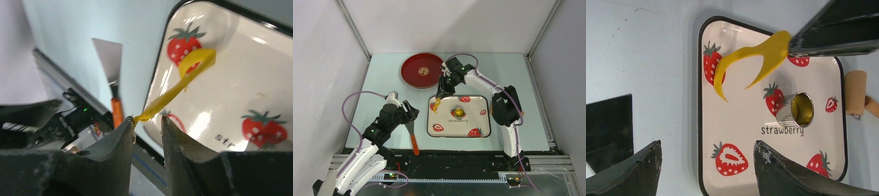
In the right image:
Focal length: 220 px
> Straight-line distance, gripper fingertips to the dough near (746, 52) in cm?
17.9 cm
